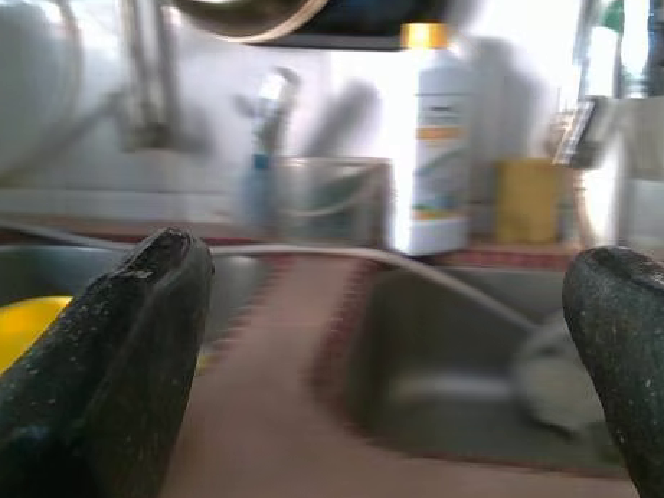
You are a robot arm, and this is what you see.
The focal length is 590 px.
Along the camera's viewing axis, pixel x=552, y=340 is 52 centimeters out.
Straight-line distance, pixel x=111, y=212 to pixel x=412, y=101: 42 centimeters.
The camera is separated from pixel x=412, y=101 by 54 centimeters.
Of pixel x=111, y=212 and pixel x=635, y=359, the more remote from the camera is pixel x=111, y=212.
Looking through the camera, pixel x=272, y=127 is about 60 centimeters away.
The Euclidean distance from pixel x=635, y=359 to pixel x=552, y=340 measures 47 centimeters.
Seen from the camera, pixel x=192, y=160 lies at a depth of 70 centimeters.
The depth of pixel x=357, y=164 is 57 centimeters.
